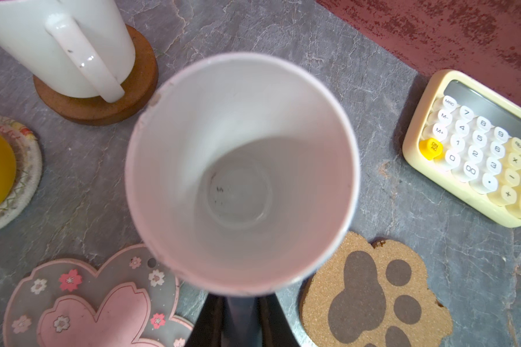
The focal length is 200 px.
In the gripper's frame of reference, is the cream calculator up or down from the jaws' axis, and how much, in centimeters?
Around 2.6 cm up, I think.
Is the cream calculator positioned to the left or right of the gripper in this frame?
Hmm, right.
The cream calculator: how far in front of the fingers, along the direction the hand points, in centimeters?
The cream calculator is 11.6 cm ahead.
